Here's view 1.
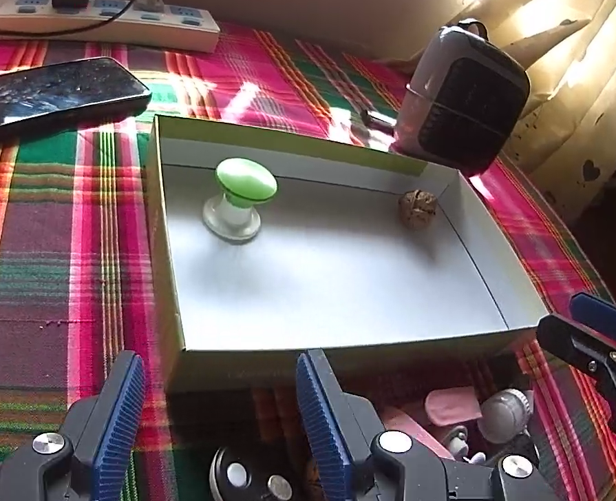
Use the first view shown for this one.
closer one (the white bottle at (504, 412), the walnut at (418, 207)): The white bottle.
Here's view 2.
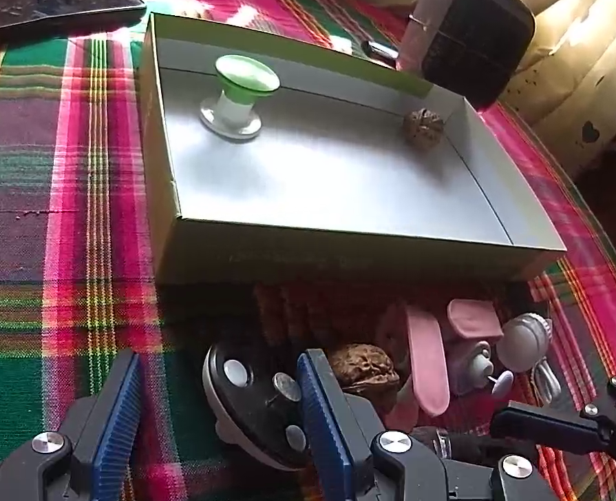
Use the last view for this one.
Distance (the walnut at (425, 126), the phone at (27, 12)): 26.6 centimeters.
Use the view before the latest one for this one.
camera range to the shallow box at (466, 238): 32.1 centimeters.
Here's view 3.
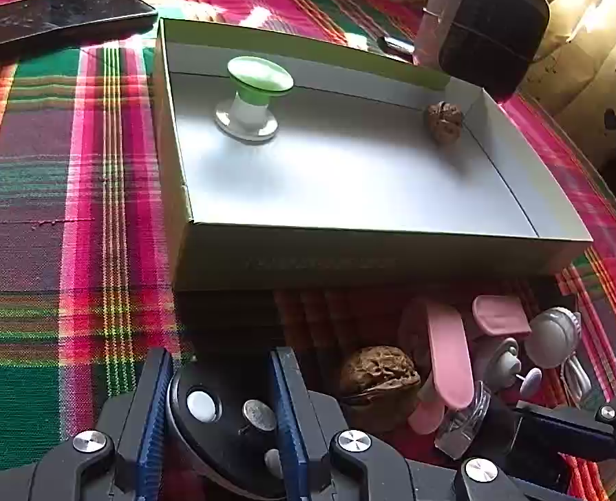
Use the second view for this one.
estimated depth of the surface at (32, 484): 5.5 centimeters.
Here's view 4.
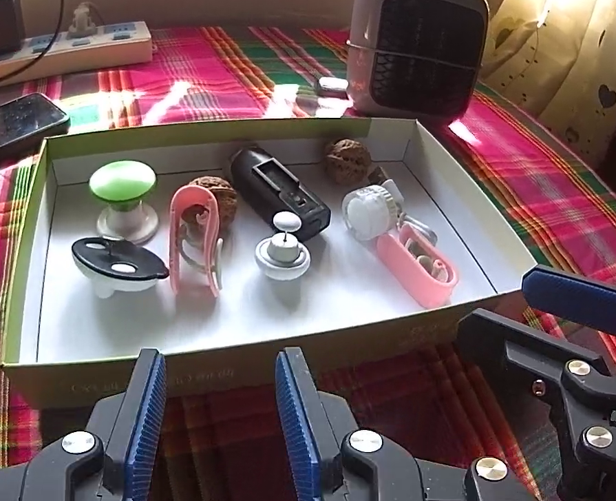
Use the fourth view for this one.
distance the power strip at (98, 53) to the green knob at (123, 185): 24.7 centimeters.
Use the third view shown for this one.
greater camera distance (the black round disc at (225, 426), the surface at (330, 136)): The surface at (330, 136).
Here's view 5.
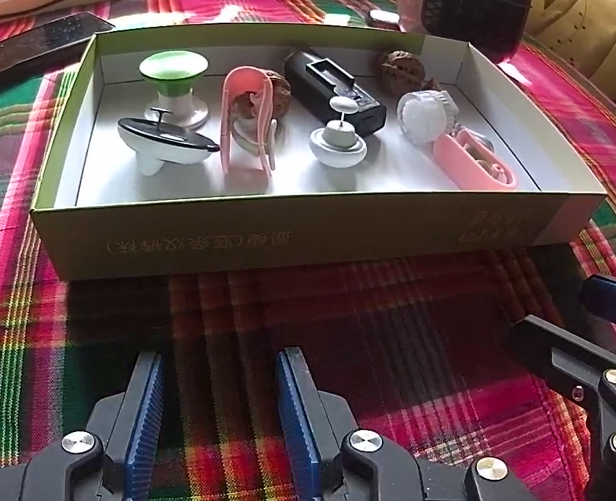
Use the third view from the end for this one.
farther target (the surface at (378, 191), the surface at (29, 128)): The surface at (378, 191).
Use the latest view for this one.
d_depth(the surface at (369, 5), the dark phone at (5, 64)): 17.9 centimeters.
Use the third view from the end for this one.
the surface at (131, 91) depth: 19.8 centimeters.
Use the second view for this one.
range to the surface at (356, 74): 26.3 centimeters.
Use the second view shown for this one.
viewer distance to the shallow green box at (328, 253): 15.0 centimeters.
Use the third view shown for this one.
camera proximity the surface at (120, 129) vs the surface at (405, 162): The surface at (120, 129).
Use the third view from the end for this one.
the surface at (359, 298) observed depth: 17.0 centimeters.
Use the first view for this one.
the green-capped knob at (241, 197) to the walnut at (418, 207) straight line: 13.9 centimeters.
